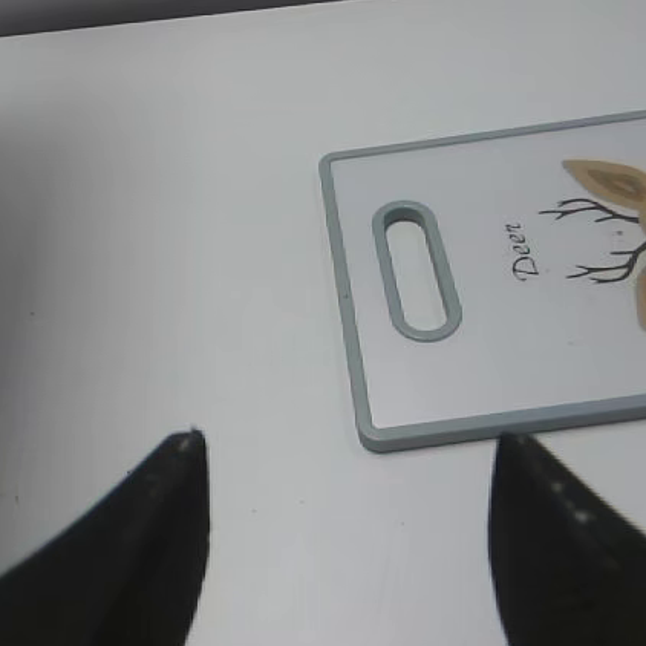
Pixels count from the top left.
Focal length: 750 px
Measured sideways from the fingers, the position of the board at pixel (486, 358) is 77mm to the right.
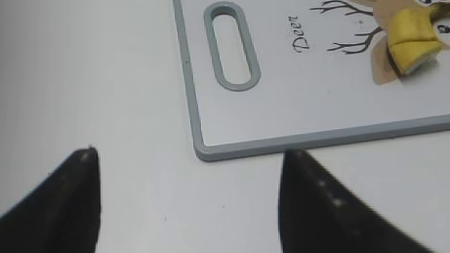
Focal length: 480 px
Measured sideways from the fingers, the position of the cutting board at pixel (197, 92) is 11mm to the right.
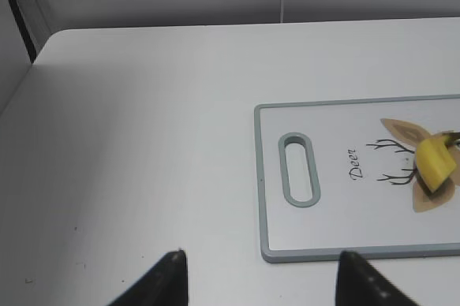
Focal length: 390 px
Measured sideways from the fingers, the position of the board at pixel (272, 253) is 13mm to the right.
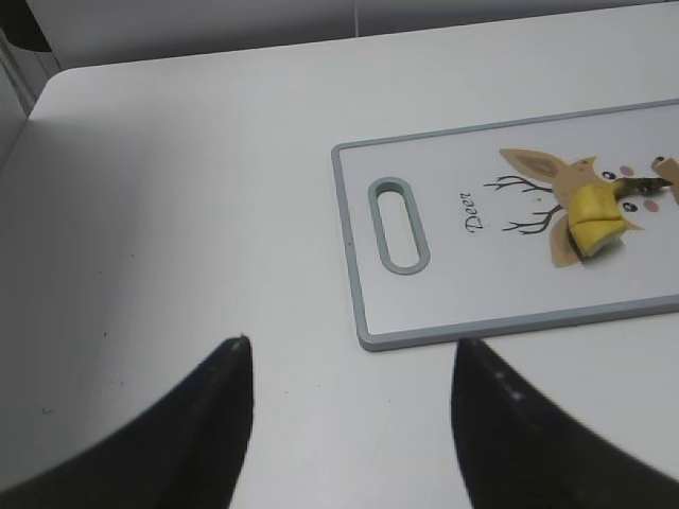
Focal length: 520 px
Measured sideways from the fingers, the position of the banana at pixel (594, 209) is 189mm to the right.
